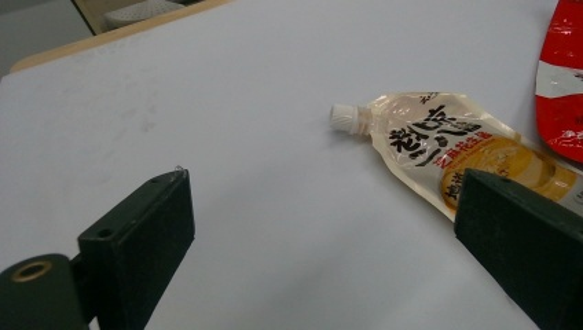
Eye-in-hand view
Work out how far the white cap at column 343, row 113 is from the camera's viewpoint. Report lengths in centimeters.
about 20 cm
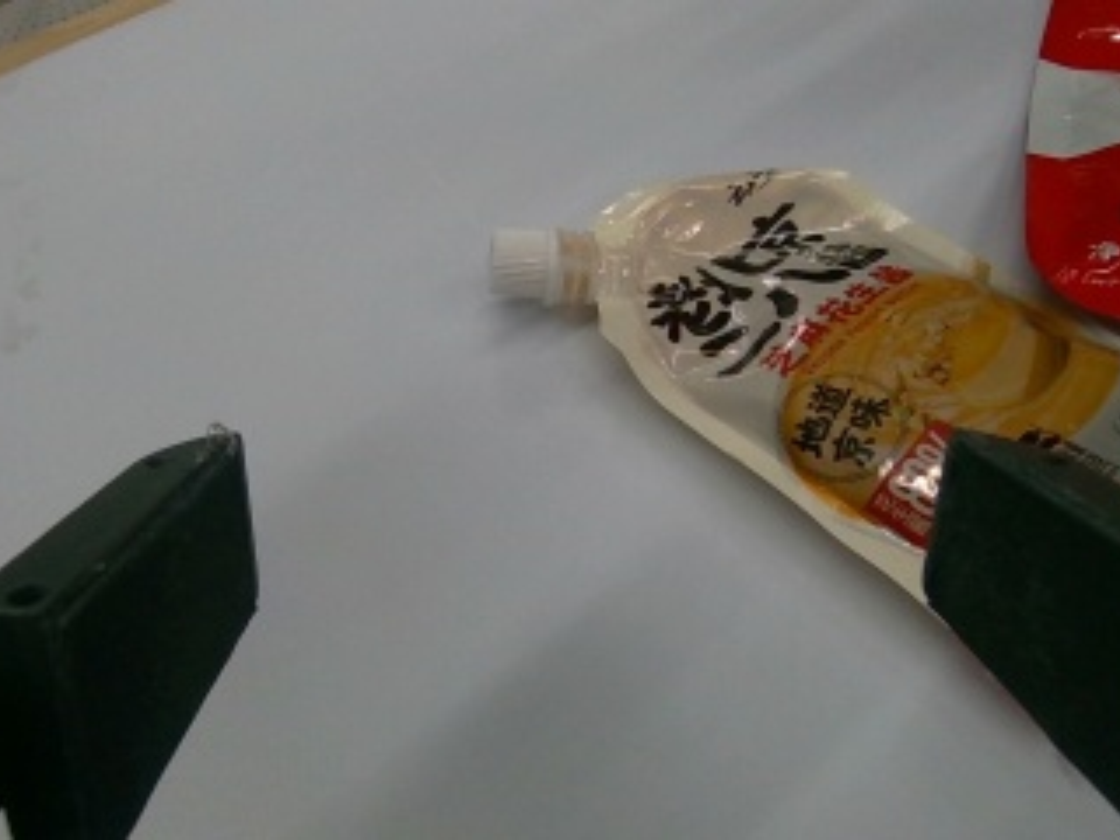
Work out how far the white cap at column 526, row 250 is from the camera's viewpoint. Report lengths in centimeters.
about 19 cm
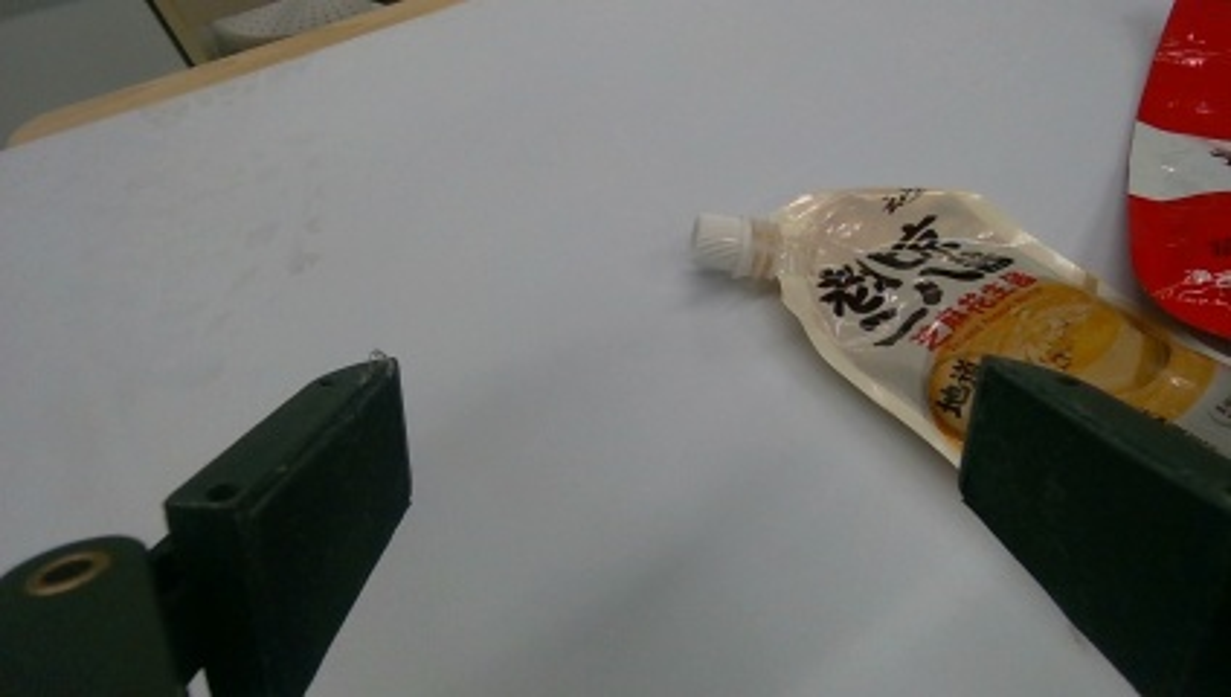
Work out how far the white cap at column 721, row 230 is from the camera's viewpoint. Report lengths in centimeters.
about 20 cm
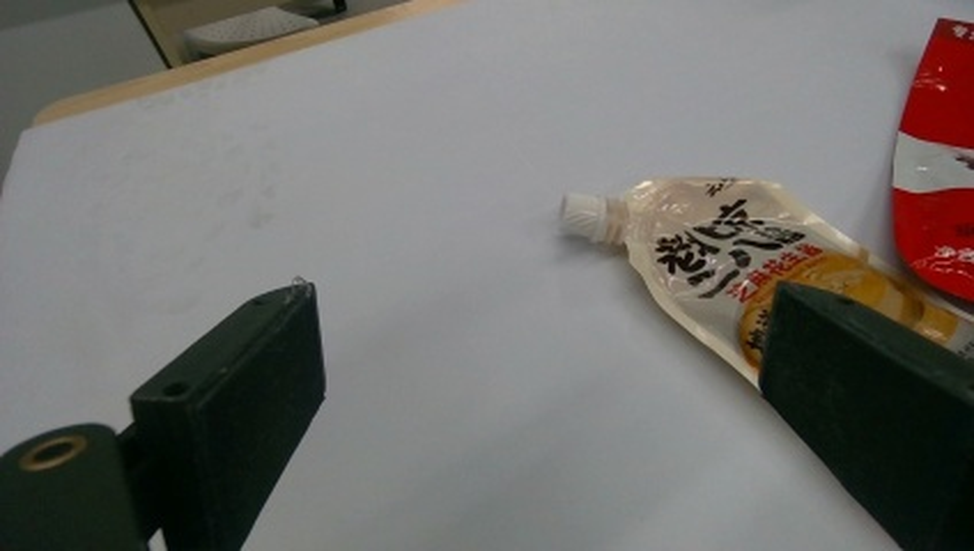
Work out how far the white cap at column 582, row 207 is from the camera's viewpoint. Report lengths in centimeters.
about 21 cm
